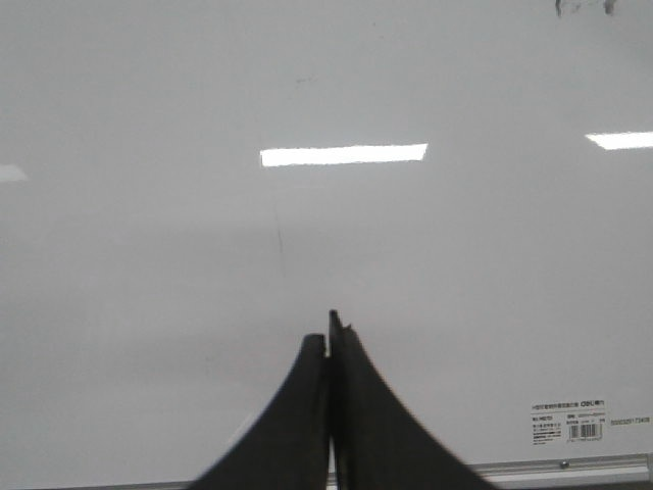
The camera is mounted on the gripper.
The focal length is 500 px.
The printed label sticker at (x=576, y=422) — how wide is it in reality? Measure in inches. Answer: 1.0 inches.
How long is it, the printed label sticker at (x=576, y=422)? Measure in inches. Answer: 2.0 inches.
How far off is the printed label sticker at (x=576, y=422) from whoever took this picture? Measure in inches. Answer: 12.8 inches.
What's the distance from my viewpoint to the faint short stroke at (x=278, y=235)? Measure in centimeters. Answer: 30.8 centimeters.
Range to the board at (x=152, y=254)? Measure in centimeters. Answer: 30.7 centimeters.
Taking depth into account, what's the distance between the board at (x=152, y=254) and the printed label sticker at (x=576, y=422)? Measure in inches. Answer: 11.3 inches.
